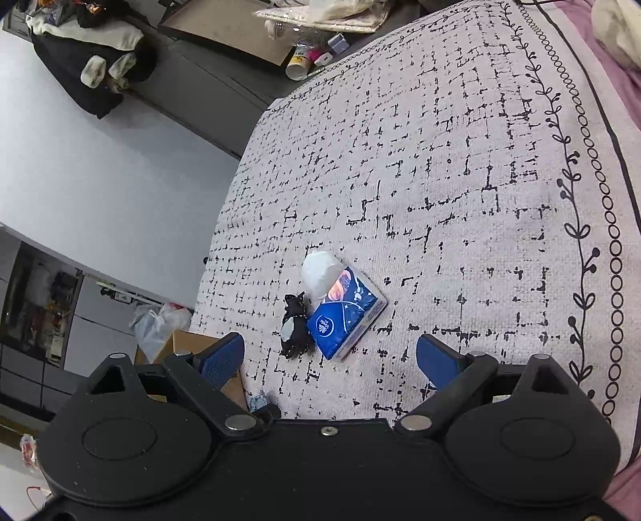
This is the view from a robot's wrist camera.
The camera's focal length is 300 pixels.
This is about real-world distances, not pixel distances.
Input: Give me the direct distance from the spot at pixel 500,477 to the spot at pixel 125,280.
Output: 1478mm.
Input: how far is the spot at pixel 444,303 from the spot at pixel 486,48 in real life
Output: 295mm.
Input: How far does the spot at pixel 486,48 lie from the point of view of this shot?
Output: 242mm.
Input: Tell me how far it is between the spot at pixel 495,41 and the spot at pixel 203,89.
Output: 1329mm.
Input: Depth of the spot at pixel 495,41 from the viewer?
Output: 236mm.
Input: Is it the spot at pixel 500,477 or the spot at pixel 125,280 that's farther from the camera?
Output: The spot at pixel 125,280.
